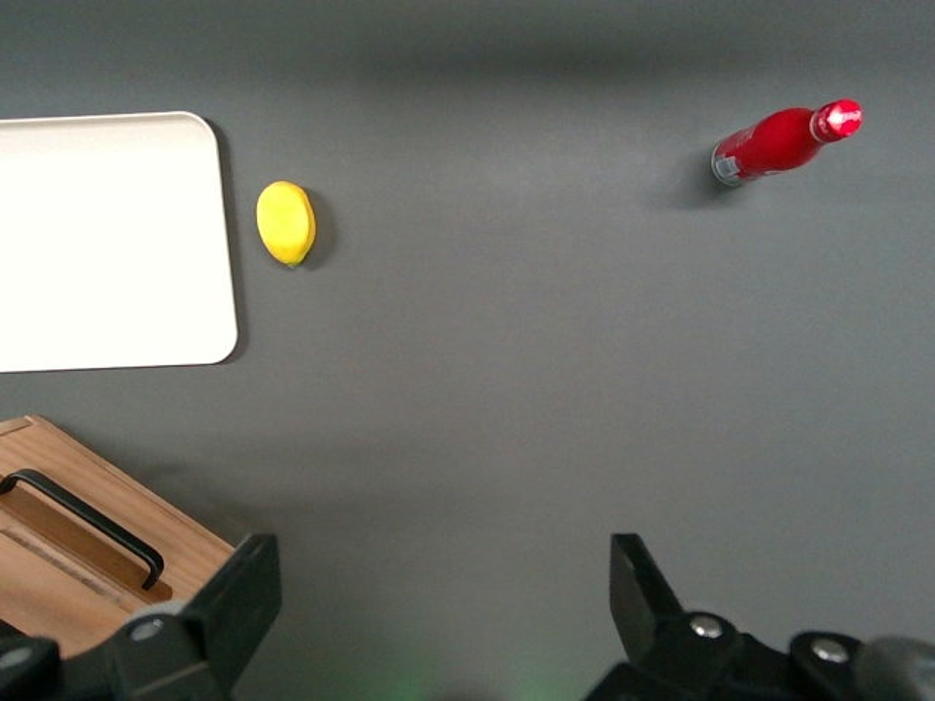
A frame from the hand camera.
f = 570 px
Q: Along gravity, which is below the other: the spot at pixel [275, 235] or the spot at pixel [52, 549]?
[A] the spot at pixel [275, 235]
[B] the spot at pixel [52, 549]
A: A
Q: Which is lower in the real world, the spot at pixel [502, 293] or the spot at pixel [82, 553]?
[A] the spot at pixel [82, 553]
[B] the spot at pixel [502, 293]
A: B
